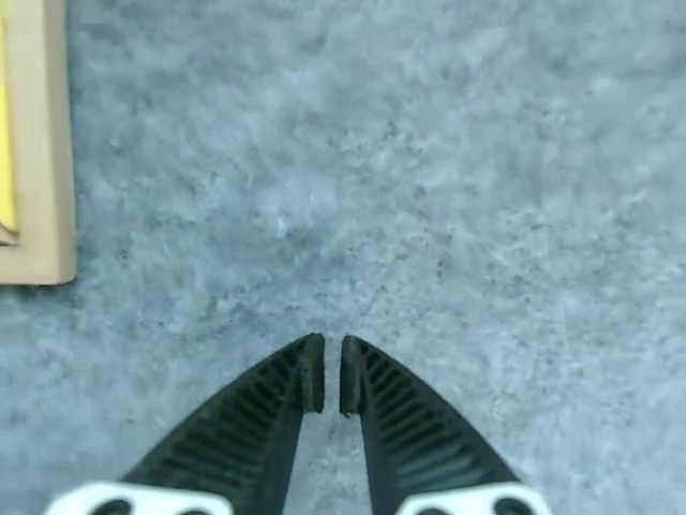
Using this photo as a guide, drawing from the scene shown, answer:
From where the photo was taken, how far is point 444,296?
0.426 ft

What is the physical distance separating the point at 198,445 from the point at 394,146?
0.082m

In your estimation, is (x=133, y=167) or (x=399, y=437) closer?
(x=399, y=437)

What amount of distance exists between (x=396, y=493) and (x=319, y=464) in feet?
0.204

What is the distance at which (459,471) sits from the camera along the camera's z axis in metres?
0.081

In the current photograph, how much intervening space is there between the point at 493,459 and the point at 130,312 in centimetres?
9.7

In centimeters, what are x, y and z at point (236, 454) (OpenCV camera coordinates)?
(-2.1, 3.4, 8.5)

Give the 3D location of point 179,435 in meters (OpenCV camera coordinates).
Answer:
(-0.031, 0.032, 0.087)

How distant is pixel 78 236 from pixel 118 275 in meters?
0.014

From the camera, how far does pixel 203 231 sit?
0.126 metres

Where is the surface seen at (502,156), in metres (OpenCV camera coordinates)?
(0.038, -0.026, 0.124)

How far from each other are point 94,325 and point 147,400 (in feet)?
0.081

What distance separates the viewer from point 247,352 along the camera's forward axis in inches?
5.13

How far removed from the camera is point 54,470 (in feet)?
0.444

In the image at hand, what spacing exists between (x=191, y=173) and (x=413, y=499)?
9.2cm

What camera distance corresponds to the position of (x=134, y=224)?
0.414 ft

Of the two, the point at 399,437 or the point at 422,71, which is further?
the point at 422,71

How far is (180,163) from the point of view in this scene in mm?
124

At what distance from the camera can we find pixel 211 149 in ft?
0.406

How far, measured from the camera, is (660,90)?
12.2cm
